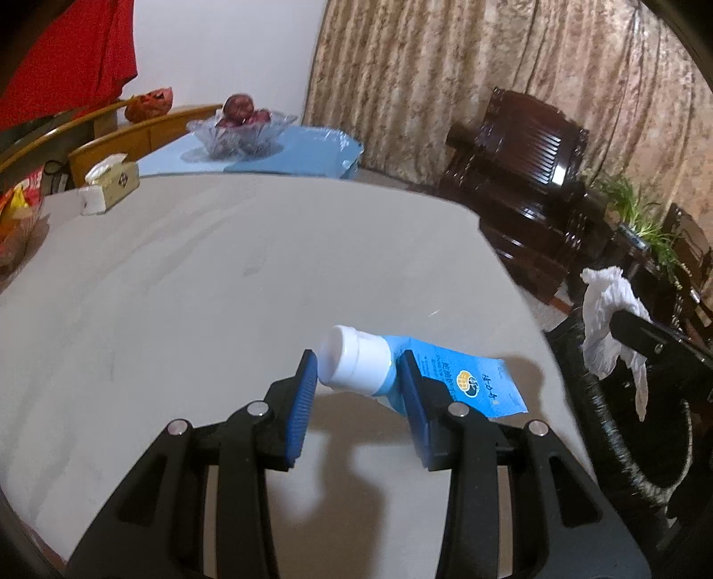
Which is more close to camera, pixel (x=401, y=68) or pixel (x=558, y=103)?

Pixel (x=558, y=103).

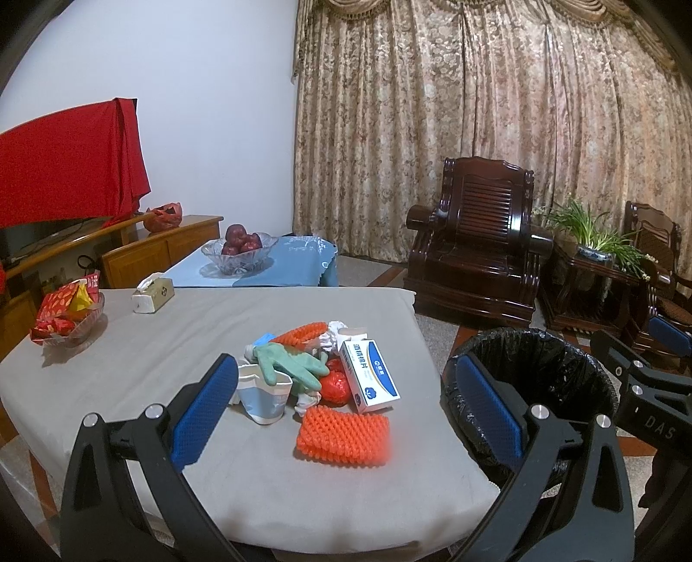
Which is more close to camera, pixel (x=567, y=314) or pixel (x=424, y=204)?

Pixel (x=567, y=314).

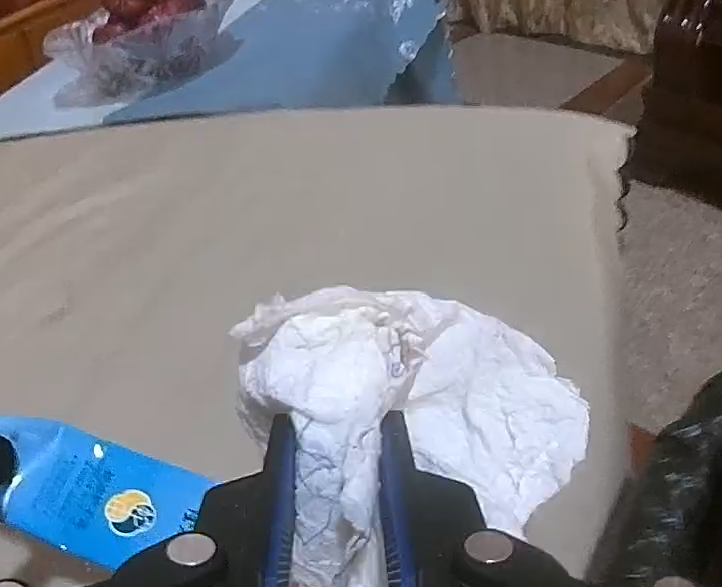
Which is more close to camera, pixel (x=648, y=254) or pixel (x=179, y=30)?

Pixel (x=179, y=30).

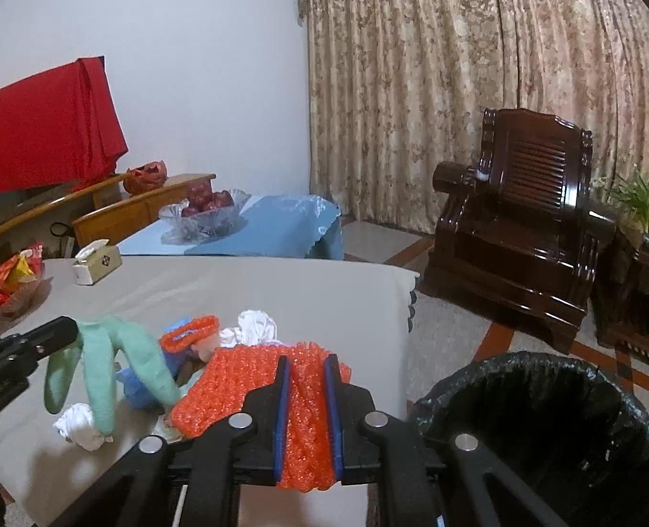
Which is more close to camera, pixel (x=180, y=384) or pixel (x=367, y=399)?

Pixel (x=367, y=399).

